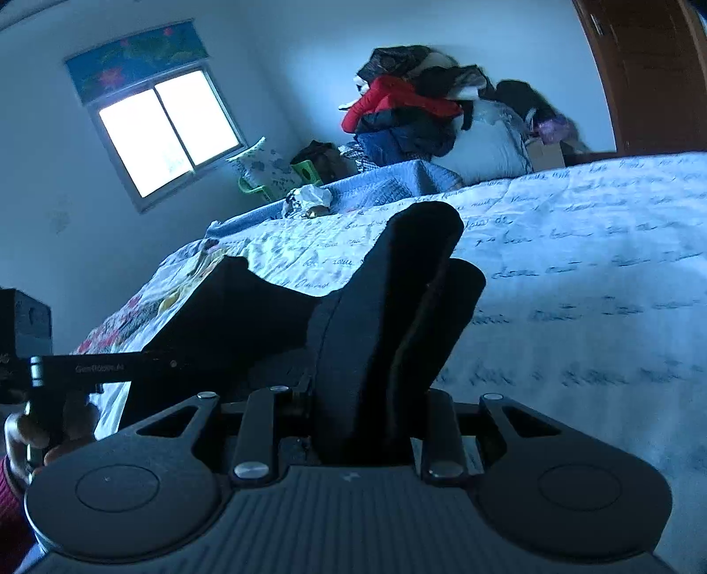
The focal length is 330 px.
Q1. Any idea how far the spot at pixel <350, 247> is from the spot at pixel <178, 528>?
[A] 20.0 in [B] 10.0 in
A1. A

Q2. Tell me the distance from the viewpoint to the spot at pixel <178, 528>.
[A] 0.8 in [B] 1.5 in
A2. B

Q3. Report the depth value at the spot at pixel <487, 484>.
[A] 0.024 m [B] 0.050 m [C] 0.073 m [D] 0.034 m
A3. B

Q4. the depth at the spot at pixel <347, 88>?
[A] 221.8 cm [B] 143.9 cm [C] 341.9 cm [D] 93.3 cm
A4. A

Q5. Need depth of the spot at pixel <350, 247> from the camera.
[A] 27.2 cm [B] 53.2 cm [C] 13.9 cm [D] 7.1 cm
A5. B

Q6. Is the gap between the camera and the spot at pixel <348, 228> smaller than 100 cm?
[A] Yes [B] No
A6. A

